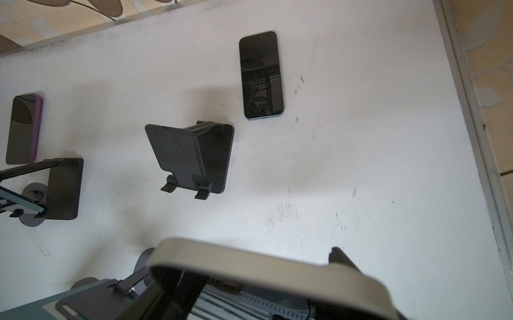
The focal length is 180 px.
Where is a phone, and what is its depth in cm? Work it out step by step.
Position in the image: (262, 94)
Edges: (256, 34), (264, 117)
Apparent size = sqrt((264 - 256)**2 + (117 - 34)**2) = 83 px
True size ~ 15.1 cm
Distance from the camera = focal length * true size / apparent size = 180 * 15.1 / 83 = 32.7 cm
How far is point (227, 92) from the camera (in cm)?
33.8
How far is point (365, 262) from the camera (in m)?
0.268
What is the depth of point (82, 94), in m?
0.392
